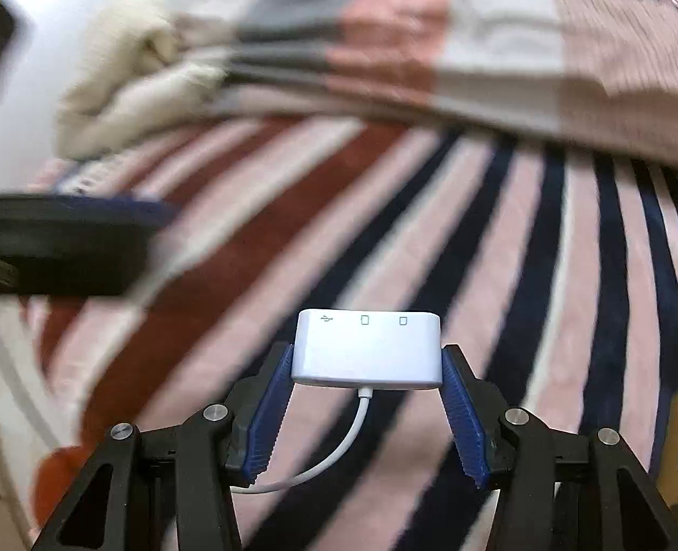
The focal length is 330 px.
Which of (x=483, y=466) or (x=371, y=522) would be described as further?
(x=371, y=522)

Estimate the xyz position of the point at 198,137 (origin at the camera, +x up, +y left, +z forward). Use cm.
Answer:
(21.3, 22.3, 45.3)

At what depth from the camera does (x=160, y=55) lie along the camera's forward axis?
0.47 metres

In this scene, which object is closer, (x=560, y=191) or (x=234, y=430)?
(x=234, y=430)

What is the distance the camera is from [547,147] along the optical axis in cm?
34.8

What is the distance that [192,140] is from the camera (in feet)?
1.47

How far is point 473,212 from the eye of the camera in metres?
0.27

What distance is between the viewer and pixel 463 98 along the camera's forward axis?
13.57 inches

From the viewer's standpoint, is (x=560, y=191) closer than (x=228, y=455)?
No

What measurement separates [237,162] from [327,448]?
33.7cm

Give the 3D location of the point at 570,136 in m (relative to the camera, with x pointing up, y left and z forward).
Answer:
(0.165, -0.273, 0.297)

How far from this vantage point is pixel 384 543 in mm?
125

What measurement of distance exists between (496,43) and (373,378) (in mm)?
412

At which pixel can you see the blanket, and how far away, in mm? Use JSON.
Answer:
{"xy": [523, 244], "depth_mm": 242}

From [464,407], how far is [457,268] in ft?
0.55

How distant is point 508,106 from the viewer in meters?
0.32

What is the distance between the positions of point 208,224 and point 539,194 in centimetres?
33.2

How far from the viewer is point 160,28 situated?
430 mm
